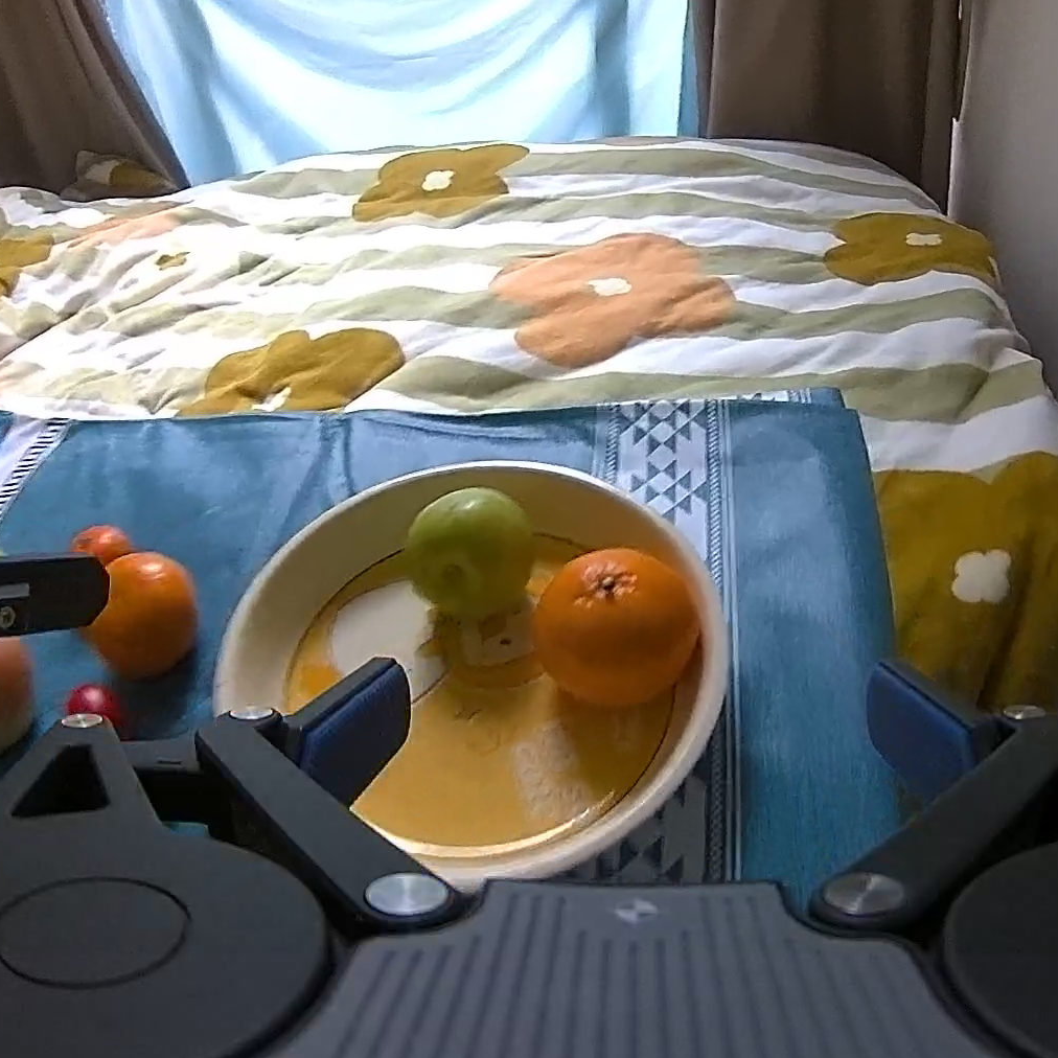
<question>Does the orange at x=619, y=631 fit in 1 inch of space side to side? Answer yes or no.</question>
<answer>No</answer>
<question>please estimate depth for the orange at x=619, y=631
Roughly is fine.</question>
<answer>11 inches</answer>
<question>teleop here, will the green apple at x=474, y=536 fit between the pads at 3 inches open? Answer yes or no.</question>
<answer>Yes</answer>
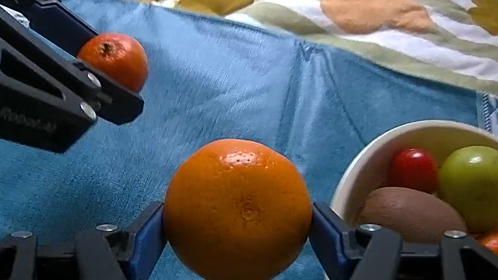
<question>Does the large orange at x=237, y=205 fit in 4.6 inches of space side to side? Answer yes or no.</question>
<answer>Yes</answer>
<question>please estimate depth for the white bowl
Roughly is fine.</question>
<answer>9 inches</answer>
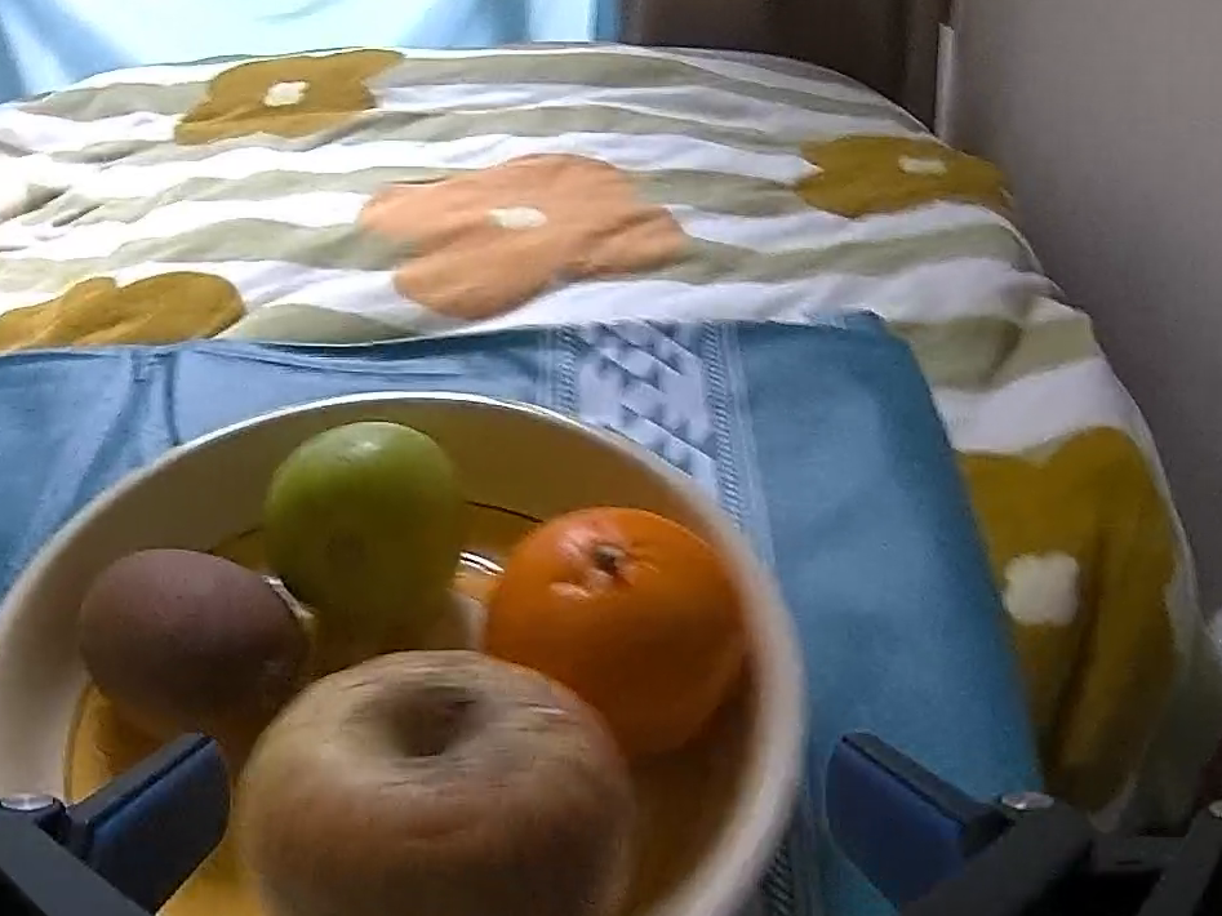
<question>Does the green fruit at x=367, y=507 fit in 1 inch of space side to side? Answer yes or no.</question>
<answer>No</answer>
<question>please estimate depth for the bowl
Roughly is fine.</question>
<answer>9 inches</answer>
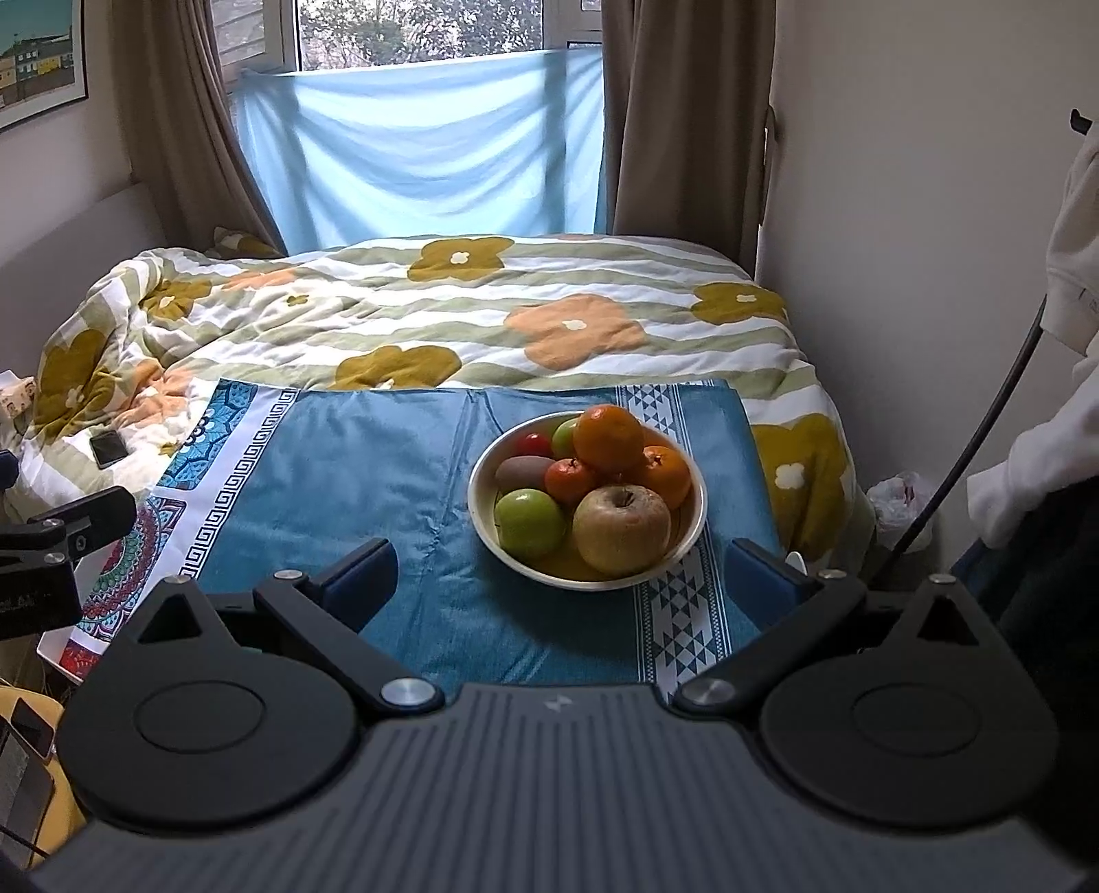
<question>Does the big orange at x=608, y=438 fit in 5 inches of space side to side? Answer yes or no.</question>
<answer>Yes</answer>
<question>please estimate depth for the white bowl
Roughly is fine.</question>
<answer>16 inches</answer>
